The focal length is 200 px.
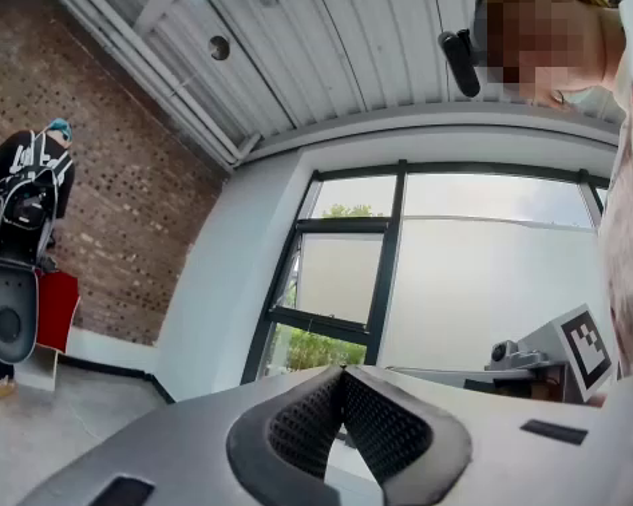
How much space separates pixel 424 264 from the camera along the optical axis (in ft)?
4.367

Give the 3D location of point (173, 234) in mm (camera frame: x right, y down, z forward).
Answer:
(-1585, -211, 2042)

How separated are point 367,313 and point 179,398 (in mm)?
1732

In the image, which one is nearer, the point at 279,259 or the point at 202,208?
the point at 279,259

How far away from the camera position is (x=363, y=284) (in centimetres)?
150.0

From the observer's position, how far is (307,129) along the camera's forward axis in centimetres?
201.5

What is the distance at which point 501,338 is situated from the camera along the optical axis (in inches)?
34.83

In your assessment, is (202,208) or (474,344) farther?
(202,208)

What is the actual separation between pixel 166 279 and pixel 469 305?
109.66 inches

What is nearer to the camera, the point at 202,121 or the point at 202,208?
the point at 202,121

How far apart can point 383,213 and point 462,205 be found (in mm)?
675

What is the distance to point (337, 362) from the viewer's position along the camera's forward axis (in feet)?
4.295

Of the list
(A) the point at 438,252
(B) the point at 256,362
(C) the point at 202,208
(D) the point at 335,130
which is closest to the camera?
(A) the point at 438,252

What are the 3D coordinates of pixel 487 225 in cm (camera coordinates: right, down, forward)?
(129.0, -22.8, 121.4)

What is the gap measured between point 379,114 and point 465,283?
1.607m

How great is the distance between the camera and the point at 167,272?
199.4 centimetres

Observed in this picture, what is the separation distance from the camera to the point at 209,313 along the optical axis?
1577 millimetres

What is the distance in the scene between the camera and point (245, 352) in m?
1.500

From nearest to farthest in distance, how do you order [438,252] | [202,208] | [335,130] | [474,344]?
[474,344]
[438,252]
[335,130]
[202,208]

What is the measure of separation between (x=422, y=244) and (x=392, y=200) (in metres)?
0.527

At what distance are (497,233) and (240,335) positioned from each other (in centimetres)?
211.0

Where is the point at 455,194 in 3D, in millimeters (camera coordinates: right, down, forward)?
(1161, -513, 1443)

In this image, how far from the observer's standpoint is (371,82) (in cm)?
142.9
